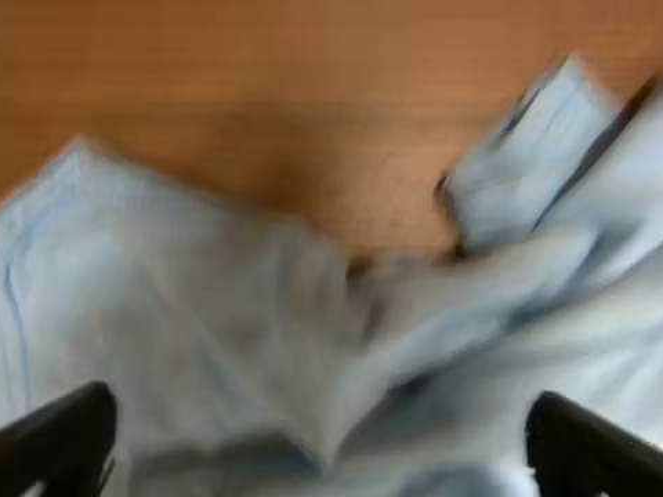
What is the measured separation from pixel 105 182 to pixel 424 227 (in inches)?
4.56

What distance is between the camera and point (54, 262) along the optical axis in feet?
0.527

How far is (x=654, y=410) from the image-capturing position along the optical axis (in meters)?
0.169

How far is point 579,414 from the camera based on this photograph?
80 millimetres

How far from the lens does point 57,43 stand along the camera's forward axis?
0.155m

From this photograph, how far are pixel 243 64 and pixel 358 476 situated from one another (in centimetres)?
15.3

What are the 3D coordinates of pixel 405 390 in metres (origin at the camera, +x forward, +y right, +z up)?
(0.166, 0.027, -0.052)

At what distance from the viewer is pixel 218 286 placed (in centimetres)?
16.3

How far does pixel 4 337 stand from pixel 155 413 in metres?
0.063

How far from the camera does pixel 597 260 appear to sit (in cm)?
16.4

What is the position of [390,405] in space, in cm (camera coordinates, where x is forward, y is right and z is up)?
(16.5, 2.1, -5.8)

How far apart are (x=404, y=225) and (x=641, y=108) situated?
94 mm

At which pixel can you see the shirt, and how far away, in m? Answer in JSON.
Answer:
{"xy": [227, 304], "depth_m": 0.163}

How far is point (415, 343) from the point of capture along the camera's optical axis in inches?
6.50

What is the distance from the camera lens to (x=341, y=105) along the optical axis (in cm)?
15.8
